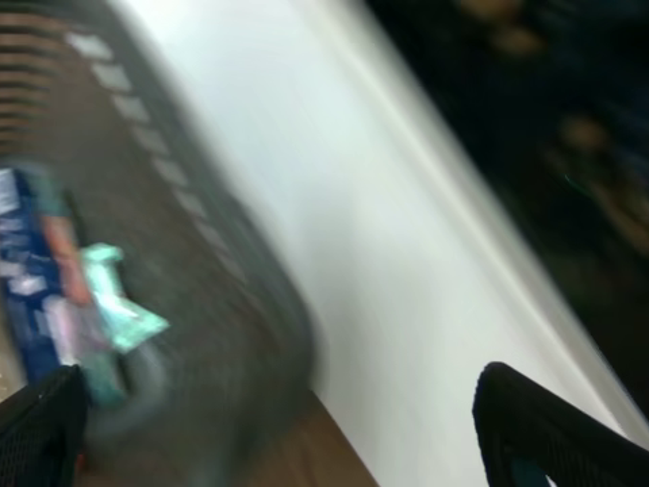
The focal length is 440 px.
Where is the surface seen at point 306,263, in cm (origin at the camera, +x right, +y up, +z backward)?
(-2.5, -2.5, -56.6)

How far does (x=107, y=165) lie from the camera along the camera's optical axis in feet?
1.48

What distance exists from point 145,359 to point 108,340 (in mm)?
46

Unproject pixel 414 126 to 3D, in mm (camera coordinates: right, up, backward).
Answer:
(92, 122, -465)

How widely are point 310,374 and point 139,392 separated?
0.702ft

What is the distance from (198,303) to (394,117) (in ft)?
0.93

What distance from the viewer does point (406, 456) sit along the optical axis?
58.3 centimetres

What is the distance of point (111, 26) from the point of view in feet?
1.25

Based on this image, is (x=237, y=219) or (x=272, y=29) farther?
(x=272, y=29)

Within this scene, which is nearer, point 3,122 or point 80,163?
point 3,122

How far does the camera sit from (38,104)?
0.43 metres

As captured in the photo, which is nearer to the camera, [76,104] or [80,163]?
[76,104]

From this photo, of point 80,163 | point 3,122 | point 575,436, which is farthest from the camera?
point 80,163

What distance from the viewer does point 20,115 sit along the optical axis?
428mm

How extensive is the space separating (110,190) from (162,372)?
0.21 metres

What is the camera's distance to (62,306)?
0.42 m

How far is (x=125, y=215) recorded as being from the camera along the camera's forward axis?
0.47m

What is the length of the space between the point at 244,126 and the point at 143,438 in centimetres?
36.6

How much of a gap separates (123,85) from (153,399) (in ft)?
1.07

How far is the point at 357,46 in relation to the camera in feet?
1.52

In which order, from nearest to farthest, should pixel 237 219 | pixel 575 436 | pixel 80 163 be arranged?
pixel 575 436, pixel 237 219, pixel 80 163

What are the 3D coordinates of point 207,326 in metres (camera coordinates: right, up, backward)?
(-0.123, -0.087, -0.452)

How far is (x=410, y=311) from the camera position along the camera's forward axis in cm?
52.3
